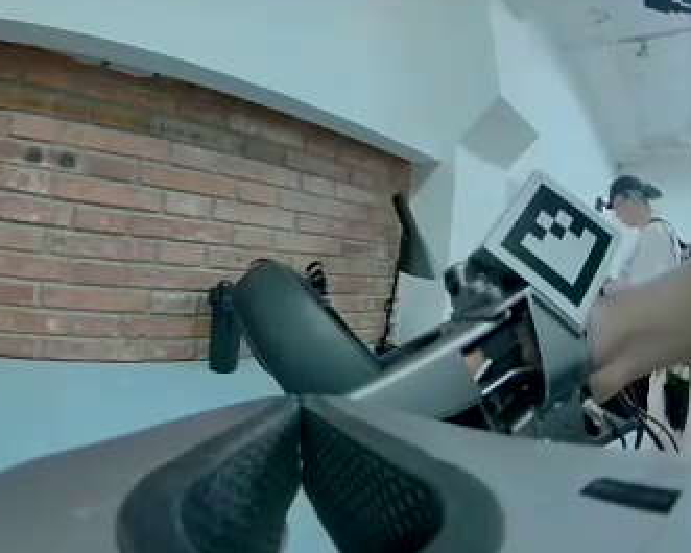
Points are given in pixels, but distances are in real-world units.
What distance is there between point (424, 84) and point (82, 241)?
1.053 m

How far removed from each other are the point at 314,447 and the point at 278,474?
0.015 metres

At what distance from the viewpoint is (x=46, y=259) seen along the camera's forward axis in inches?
18.57

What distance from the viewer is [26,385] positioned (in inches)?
15.57

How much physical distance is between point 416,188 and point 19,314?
1193 millimetres

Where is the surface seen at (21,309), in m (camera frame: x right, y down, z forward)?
(-0.647, 0.090, 0.449)

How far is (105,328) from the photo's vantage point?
0.570m

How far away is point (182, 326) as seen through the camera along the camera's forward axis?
683mm

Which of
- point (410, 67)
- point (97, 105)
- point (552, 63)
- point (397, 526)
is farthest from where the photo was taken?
point (552, 63)

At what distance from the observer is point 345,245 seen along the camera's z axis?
3.170 ft

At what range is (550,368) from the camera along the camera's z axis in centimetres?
14.6

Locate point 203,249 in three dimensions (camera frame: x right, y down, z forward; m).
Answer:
(-0.331, -0.060, 0.688)

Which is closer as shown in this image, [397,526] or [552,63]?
[397,526]

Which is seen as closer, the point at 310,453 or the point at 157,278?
the point at 310,453

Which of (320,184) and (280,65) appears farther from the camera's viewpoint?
(320,184)

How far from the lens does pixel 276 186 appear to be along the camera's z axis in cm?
78.5

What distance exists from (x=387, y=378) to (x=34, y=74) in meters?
0.816

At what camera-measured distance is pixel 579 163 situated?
229.3 centimetres

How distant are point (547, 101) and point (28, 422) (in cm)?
265.1

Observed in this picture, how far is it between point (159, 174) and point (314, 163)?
42.2 cm

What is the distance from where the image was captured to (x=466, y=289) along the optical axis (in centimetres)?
19.5

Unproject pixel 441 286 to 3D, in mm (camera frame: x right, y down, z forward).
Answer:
(314, 37, 1034)

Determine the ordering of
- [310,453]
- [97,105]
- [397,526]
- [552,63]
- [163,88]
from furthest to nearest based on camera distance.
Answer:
[552,63], [163,88], [97,105], [310,453], [397,526]
